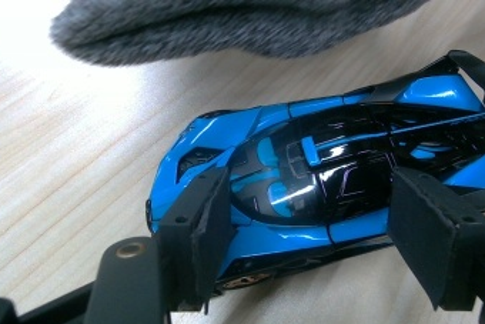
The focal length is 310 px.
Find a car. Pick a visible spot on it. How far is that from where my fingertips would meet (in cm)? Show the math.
Where the fingertips would meet: pixel (307, 192), depth ~ 11.4 cm
Car: pixel (308, 153), depth ~ 9.4 cm
Ahead = object depth - fingertip depth = 9.4 - 11.4 = -2.0 cm
Right of the fingertips ~ -0.1 cm
Down from the fingertips ~ -1.3 cm
Distance = sqrt(ahead**2 + right**2 + down**2) = sqrt((-2.0)**2 + (-0.1)**2 + (-1.3)**2) = 2.4 cm
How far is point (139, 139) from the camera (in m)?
0.15
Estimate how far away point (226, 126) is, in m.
0.11
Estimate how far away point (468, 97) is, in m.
0.11
